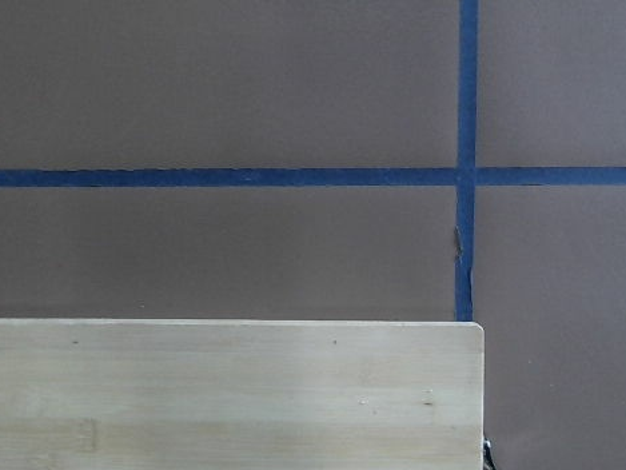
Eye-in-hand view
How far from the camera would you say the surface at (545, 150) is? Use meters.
~0.341 m
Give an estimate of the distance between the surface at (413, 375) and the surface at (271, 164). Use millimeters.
~142 mm
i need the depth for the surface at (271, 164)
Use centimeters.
~35.4 cm
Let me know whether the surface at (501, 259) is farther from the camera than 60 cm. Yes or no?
no
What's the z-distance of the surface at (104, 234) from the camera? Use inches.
~14.2 in
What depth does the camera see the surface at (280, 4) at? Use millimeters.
~356 mm
